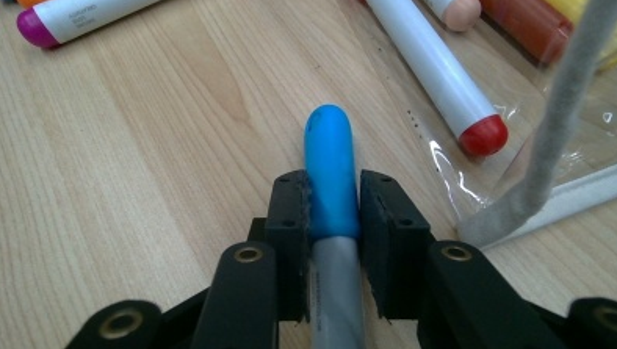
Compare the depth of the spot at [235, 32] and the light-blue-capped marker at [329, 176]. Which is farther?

The spot at [235, 32]

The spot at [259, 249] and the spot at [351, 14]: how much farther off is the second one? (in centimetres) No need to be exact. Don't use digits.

Nine centimetres

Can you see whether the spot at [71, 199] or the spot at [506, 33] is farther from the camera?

The spot at [506, 33]

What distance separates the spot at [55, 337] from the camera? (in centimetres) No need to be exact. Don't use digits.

Ten centimetres

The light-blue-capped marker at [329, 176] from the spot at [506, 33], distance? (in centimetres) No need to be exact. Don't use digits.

Twelve centimetres

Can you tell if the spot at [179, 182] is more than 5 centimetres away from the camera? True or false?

True

